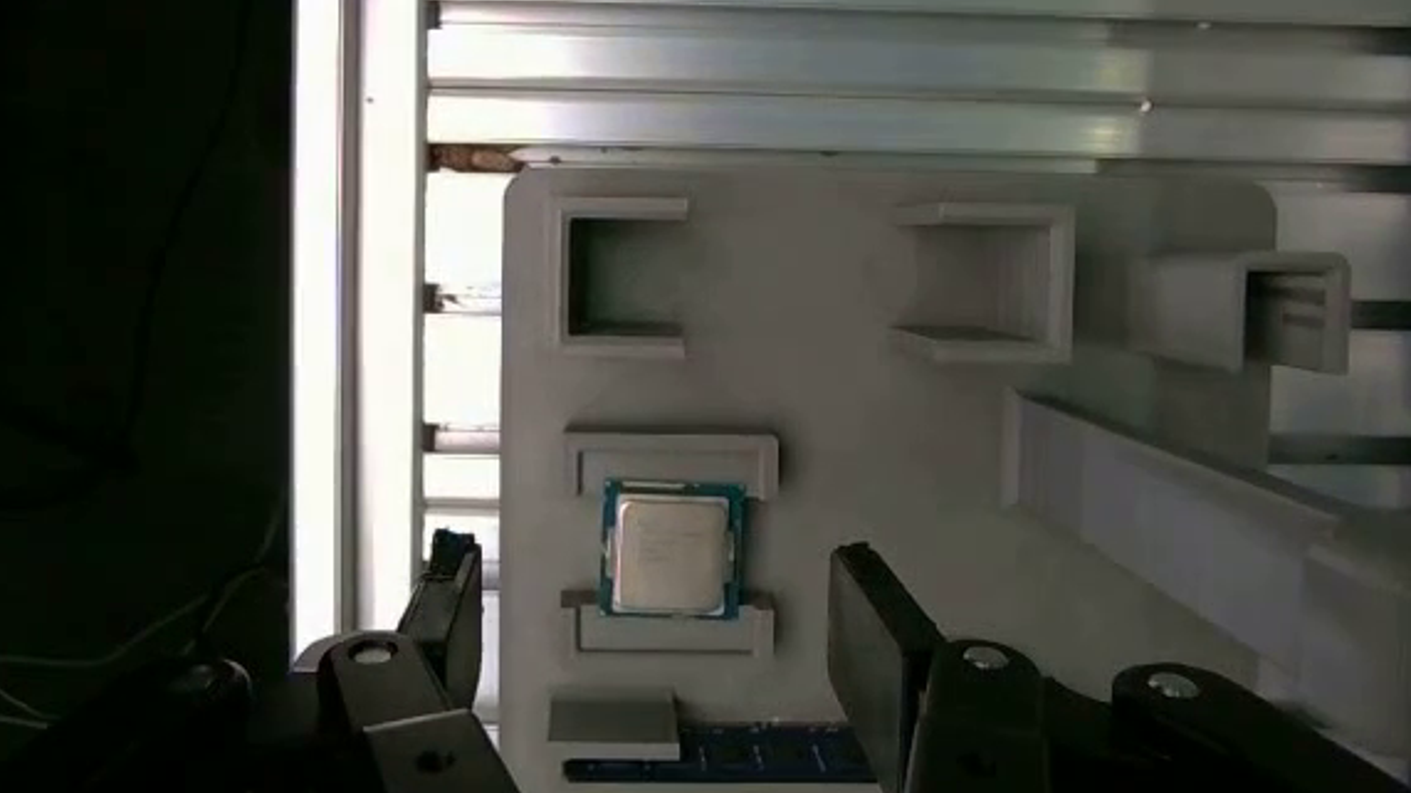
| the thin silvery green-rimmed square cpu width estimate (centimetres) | 3.7 |
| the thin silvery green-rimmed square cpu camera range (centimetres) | 26.0 |
